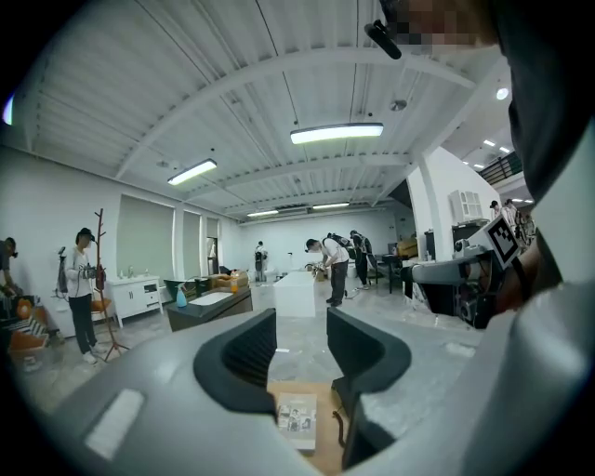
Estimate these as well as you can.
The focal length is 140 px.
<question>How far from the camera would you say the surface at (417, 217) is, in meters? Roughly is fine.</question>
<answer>about 2.51 meters</answer>
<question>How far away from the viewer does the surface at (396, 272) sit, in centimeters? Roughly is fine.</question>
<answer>about 308 centimeters</answer>
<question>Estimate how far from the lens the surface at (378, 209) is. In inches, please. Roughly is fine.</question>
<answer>about 173 inches</answer>
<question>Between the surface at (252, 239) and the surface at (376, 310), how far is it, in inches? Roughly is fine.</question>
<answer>about 170 inches</answer>
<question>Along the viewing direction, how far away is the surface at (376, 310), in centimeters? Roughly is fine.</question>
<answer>about 212 centimeters</answer>
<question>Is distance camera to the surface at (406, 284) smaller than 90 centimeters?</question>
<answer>no</answer>
